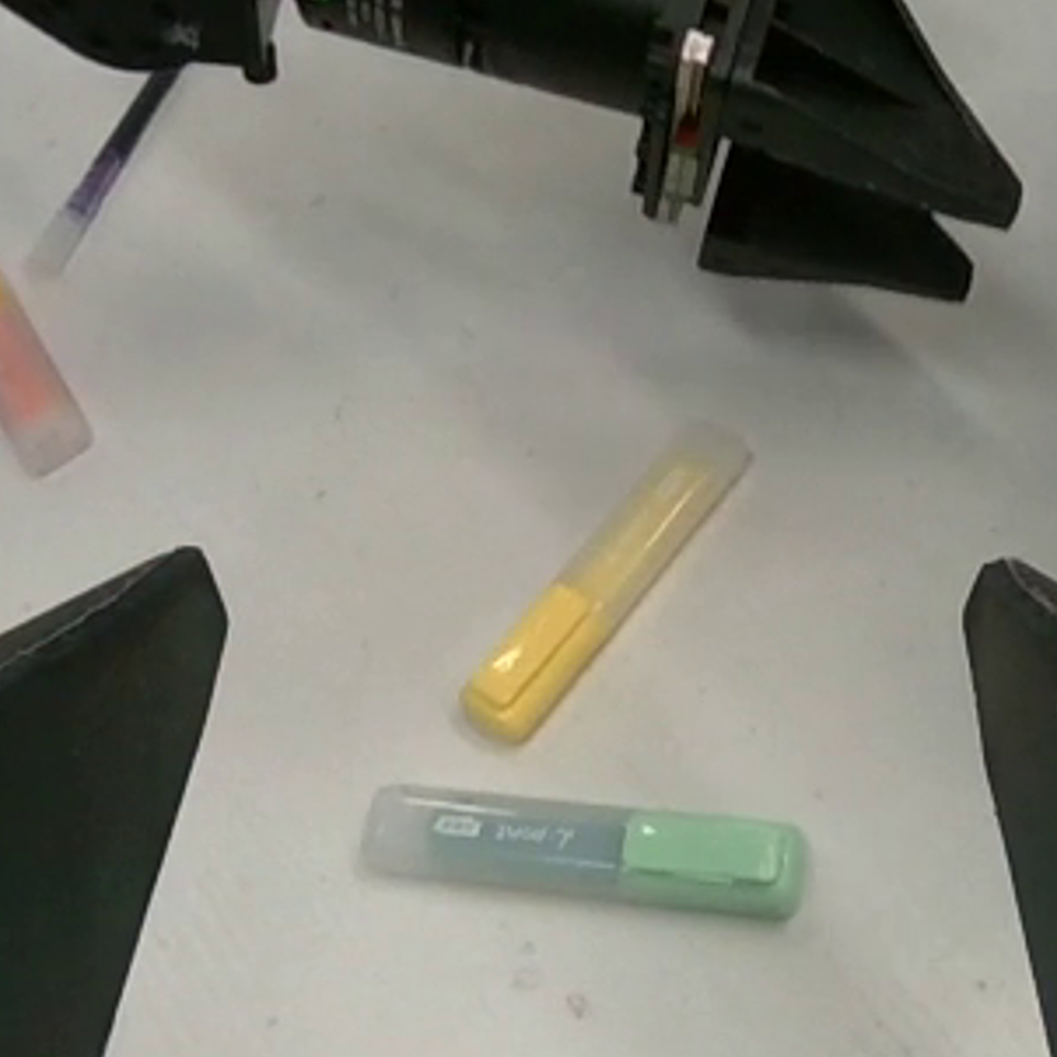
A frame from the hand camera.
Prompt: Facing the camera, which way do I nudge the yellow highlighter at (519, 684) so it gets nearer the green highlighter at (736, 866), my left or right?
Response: left

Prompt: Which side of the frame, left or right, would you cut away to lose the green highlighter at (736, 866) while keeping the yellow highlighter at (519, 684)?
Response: right

